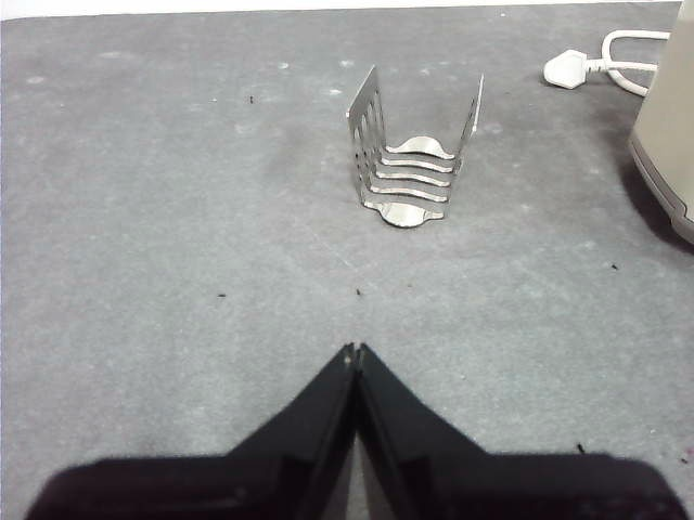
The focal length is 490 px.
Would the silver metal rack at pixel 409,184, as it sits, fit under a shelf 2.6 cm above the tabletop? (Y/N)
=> N
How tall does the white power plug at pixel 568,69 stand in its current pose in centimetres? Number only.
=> 2.4
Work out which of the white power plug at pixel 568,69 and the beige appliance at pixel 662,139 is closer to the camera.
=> beige appliance
